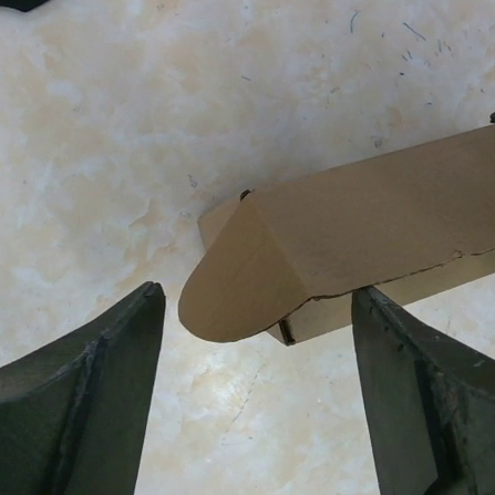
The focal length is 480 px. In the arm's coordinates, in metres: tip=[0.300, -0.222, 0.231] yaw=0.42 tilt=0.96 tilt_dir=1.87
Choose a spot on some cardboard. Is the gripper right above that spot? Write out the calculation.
Cardboard: pixel (410, 222)
Going straight down, the gripper lands at: (248, 293)
Gap right in the picture: about 0.054 m
Gap up in the picture: about 0.024 m
Picture right, in the arm's axes = (cos(yaw), sin(yaw)) = (cos(0.42), sin(0.42)) = (0.913, 0.408)
Picture up, in the arm's axes = (-sin(yaw), cos(yaw)) = (-0.408, 0.913)
Move = gap right * picture right + gap up * picture up = 0.054 * (0.913, 0.408) + 0.024 * (-0.408, 0.913) = (0.040, 0.044) m
New position = tip + move = (0.300, -0.222) + (0.040, 0.044) = (0.340, -0.178) m
Distance to move = sqrt(0.040^2 + 0.044^2) = 0.059 m
Lined up (within 0.02 m)? 0.059 >= 0.02, so no
